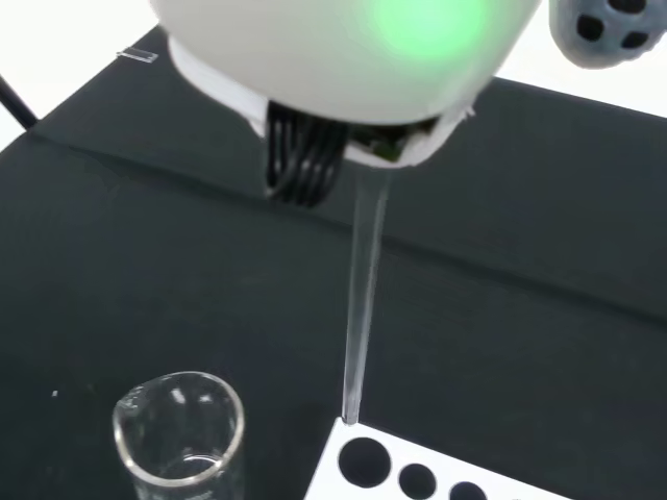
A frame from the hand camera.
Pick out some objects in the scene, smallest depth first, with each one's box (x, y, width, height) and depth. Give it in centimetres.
- white rack with holes: [305, 419, 262, 81], 36.1 cm
- glass beaker: [113, 372, 132, 128], 41.1 cm
- clear plastic piece: [117, 47, 41, 17], 79.5 cm

